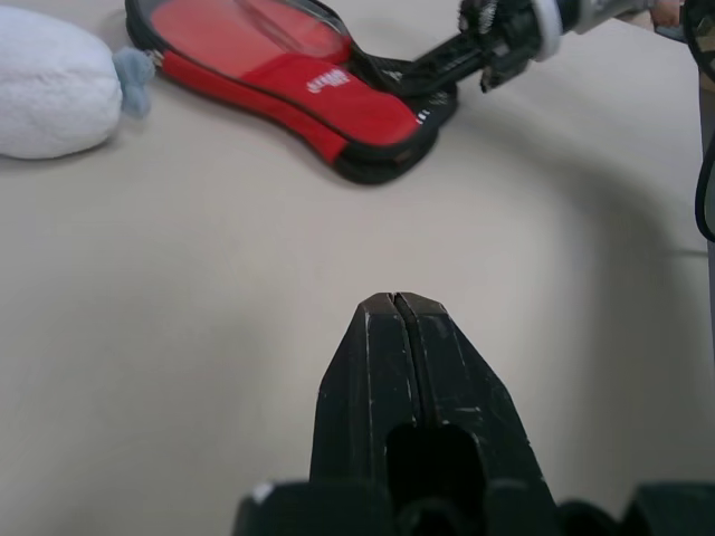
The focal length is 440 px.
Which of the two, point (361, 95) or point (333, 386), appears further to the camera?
point (361, 95)

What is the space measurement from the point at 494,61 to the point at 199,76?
0.654ft

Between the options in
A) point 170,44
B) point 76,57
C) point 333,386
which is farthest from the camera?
point 170,44

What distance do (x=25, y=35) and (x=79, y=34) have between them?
2.5cm

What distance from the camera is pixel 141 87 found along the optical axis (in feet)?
0.828

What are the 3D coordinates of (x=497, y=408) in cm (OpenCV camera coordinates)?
(2.0, 2.0, 6.2)

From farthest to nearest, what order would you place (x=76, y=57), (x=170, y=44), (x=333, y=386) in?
(x=170, y=44)
(x=76, y=57)
(x=333, y=386)

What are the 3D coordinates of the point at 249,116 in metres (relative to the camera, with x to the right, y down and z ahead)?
(-0.073, -0.105, 0.299)

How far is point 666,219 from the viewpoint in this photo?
12.84 inches

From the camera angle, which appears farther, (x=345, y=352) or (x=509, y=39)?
(x=509, y=39)

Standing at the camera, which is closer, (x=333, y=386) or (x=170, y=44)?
(x=333, y=386)

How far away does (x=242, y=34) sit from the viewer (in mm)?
332

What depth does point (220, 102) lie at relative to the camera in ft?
0.987

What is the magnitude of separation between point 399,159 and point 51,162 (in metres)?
0.205

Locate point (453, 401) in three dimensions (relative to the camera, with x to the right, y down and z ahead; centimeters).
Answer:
(1.3, 1.8, 6.1)

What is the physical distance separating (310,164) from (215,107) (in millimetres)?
79

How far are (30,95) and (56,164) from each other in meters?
0.043

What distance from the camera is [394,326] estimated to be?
73 mm

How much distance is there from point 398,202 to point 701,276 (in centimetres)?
21.3

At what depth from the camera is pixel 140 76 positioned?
25.0 cm

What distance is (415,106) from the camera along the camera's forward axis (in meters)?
0.304

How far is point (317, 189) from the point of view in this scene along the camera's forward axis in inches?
10.70

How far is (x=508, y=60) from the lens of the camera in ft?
0.973
